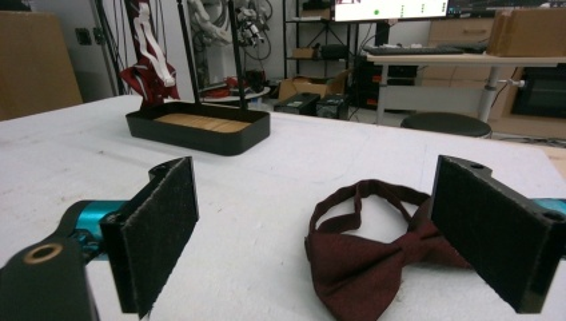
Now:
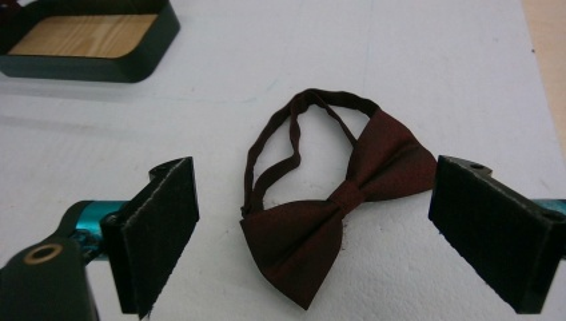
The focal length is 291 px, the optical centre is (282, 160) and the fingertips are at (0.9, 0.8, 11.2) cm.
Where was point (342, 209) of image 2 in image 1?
[404, 251]
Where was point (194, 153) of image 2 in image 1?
[264, 205]
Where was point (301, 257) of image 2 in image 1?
[359, 285]
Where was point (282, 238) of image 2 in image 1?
[343, 261]
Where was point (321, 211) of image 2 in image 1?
[384, 246]
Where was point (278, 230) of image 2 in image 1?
[341, 252]
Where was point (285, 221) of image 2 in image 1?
[349, 245]
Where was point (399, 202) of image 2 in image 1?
[459, 275]
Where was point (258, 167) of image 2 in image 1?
[323, 217]
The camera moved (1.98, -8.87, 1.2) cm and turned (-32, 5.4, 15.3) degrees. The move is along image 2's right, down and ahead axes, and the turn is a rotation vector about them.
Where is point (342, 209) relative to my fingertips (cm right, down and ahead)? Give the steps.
Match in image 1: (404, 251)
Lens distortion: small
Corrected for the turn = (404, 251) rotated by (32, -5.4, -15.3) degrees = (371, 54)
Parallax in y = 54 − 209 = -155 px
Pixels from centre = 54 − 160 = -106 px
Depth = (focal length × move down − pixels from centre × move ahead) / parallax = (291 × (-8.87) − (-106) × 1.2) / (-155) = (-2581.17 − (-127.2)) / (-155) = -2453.97 / (-155) = 15.8 cm
Right of the camera = (x − centre x) × depth / focal length = (342 − 282) × 15.8 / 291 = 3.3 cm
Down from the camera = (y − centre y) × depth / focal length = (209 − 160) × 15.8 / 291 = 2.7 cm
Offset = (right, down, depth) − fingertips = (3.3, 2.7, 15.8) − (0.9, 0.8, 11.2) = (2.4, 1.9, 4.6) cm
Would closing now pinch that exact spot? no
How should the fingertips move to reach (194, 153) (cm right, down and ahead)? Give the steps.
Match in image 1: (264, 205)
Lens distortion: small
Corrected for the turn = (264, 205) rotated by (32, -5.4, -15.3) degrees = (224, 45)
Parallax in y = 45 − 153 = -108 px
Pixels from centre = 45 − 160 = -115 px
Depth = (focal length × move down − pixels from centre × move ahead) / parallax = (291 × (-8.87) − (-115) × 1.2) / (-108) = (-2581.17 − (-138)) / (-108) = -2443.17 / (-108) = 22.6 cm
Right of the camera = (x − centre x) × depth / focal length = (194 − 282) × 22.6 / 291 = -6.8 cm
Down from the camera = (y − centre y) × depth / focal length = (153 − 160) × 22.6 / 291 = -0.5 cm
Offset = (right, down, depth) − fingertips = (-6.8, -0.5, 22.6) − (0.9, 0.8, 11.2) = (-7.7, -1.3, 11.4) cm
Would closing now pinch that exact spot? no
